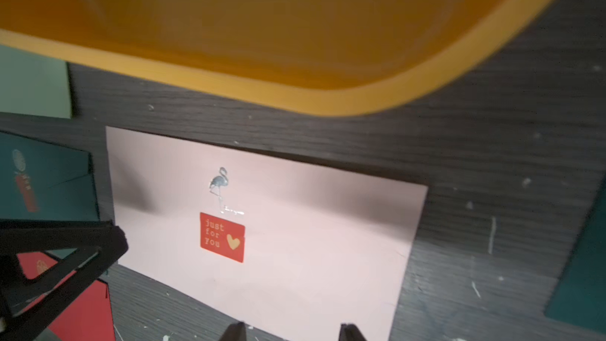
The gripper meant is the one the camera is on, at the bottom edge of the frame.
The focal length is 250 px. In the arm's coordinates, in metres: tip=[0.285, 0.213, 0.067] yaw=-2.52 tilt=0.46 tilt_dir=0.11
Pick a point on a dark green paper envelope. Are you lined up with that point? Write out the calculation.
Dark green paper envelope: at (597, 294)
Going straight down, the gripper lands at: (339, 263)
Offset right in the picture ≈ 0.107 m
Offset up in the picture ≈ 0.010 m, after correcting for the viewing angle (in raw pixels, the point is below the landing spot)
Picture right, in the arm's axes = (cos(yaw), sin(yaw)) = (cos(-2.52), sin(-2.52)) = (-0.813, -0.582)
Picture up, in the arm's axes = (-sin(yaw), cos(yaw)) = (0.582, -0.813)
Move = offset right * picture right + offset up * picture up = 0.107 * (-0.813, -0.582) + 0.010 * (0.582, -0.813) = (-0.081, -0.070) m
Goal = tip + move = (0.285, 0.213) + (-0.081, -0.070) = (0.204, 0.143) m
Length of the move = sqrt((-0.081)^2 + (-0.070)^2) = 0.107 m
Lined up (within 0.02 m)? 0.107 >= 0.02, so no
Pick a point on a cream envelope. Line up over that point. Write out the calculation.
Cream envelope: at (328, 222)
Going straight down, the gripper lands at: (339, 263)
Offset right in the picture ≈ -0.007 m
Offset up in the picture ≈ 0.022 m
Picture right, in the arm's axes = (cos(yaw), sin(yaw)) = (cos(-2.52), sin(-2.52)) = (-0.813, -0.582)
Picture up, in the arm's axes = (-sin(yaw), cos(yaw)) = (0.582, -0.813)
Move = offset right * picture right + offset up * picture up = -0.007 * (-0.813, -0.582) + 0.022 * (0.582, -0.813) = (0.018, -0.014) m
Goal = tip + move = (0.285, 0.213) + (0.018, -0.014) = (0.303, 0.199) m
Length of the move = sqrt(0.018^2 + (-0.014)^2) = 0.023 m
Lined up before the move (within 0.02 m)? 0.023 >= 0.02, so no
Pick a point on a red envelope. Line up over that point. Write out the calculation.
Red envelope: at (81, 326)
Going straight down, the gripper lands at: (339, 263)
Offset right in the picture ≈ -0.297 m
Offset up in the picture ≈ -0.139 m
Picture right, in the arm's axes = (cos(yaw), sin(yaw)) = (cos(-2.52), sin(-2.52)) = (-0.813, -0.582)
Picture up, in the arm's axes = (-sin(yaw), cos(yaw)) = (0.582, -0.813)
Move = offset right * picture right + offset up * picture up = -0.297 * (-0.813, -0.582) + (-0.139) * (0.582, -0.813) = (0.161, 0.286) m
Goal = tip + move = (0.285, 0.213) + (0.161, 0.286) = (0.446, 0.499) m
Length of the move = sqrt(0.161^2 + 0.286^2) = 0.328 m
Lined up before the move (within 0.02 m)? 0.328 >= 0.02, so no
